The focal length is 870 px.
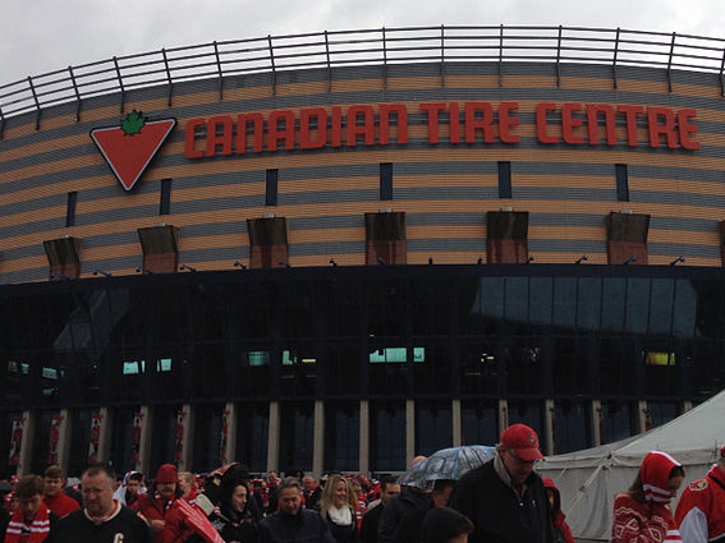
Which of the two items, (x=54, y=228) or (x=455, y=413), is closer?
(x=455, y=413)

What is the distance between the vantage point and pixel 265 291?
4002cm

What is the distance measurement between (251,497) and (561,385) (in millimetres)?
32857

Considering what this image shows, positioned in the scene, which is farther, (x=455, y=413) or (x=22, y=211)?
(x=22, y=211)

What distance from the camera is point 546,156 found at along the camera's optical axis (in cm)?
4284

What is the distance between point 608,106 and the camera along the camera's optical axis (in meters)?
43.4

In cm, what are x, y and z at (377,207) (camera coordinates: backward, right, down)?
(-4258, 75, -312)

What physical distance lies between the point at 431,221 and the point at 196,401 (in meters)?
14.1

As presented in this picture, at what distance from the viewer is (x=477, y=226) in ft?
138

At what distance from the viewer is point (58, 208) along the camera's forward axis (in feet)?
156

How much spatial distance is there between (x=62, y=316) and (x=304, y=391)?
1237 cm

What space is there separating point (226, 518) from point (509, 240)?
3425cm

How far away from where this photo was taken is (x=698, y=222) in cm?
4239

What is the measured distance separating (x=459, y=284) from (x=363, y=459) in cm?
905

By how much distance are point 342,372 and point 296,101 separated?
14.4 m

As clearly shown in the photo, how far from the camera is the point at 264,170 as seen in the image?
1737 inches

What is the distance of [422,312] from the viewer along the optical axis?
3961 centimetres

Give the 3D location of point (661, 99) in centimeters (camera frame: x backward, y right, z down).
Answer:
(-4426, 1540, -888)

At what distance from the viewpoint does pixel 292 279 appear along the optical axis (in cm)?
3948

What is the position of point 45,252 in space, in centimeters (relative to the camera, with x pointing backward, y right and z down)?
(-4691, -1681, -104)
